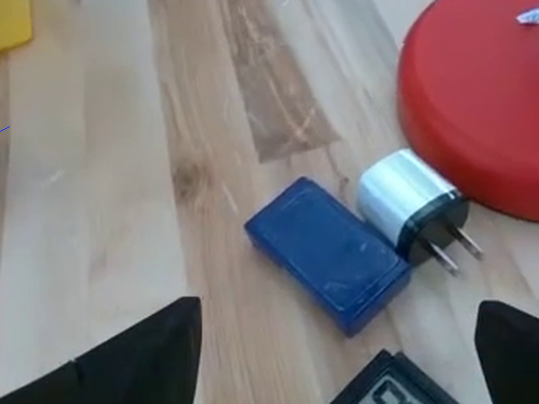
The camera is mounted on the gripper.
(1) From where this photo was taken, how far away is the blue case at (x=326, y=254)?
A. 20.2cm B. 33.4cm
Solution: A
